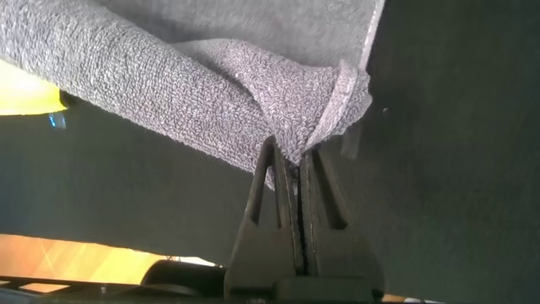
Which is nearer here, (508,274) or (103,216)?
(508,274)

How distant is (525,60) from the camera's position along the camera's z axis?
197mm

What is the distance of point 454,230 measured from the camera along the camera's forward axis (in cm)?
25.4

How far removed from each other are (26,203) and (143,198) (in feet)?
0.618

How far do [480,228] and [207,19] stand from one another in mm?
304

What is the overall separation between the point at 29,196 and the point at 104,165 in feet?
0.471

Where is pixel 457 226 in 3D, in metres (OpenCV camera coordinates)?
(0.176, 0.066, 0.252)

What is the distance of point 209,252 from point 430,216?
240 millimetres

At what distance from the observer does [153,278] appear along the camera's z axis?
0.476m

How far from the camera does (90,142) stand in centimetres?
30.5

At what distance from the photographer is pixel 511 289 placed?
0.264m

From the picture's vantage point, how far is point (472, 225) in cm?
24.9

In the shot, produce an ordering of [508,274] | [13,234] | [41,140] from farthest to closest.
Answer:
[13,234], [41,140], [508,274]

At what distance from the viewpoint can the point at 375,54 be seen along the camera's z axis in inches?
8.46

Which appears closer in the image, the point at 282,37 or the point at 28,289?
the point at 282,37

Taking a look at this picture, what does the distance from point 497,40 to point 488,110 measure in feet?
0.166

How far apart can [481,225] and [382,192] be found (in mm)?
93

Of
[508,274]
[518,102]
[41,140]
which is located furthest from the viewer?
[41,140]

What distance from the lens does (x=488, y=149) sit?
22.3 centimetres

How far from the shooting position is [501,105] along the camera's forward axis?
0.210 meters

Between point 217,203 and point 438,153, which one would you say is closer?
point 438,153

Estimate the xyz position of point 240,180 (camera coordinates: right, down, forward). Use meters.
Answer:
(-0.028, 0.026, 0.282)

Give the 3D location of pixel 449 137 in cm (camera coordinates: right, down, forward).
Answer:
(15.1, -1.5, 22.6)
